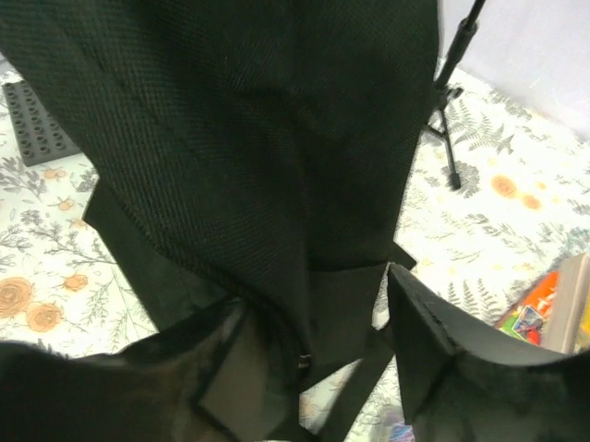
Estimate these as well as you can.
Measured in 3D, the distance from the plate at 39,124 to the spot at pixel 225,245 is 19.6 inches.
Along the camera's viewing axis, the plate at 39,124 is 19.4 inches out.
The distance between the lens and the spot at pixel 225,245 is 3.9 inches.
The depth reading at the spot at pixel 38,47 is 3.2 inches.
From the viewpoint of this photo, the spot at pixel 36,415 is 1.5 inches away.
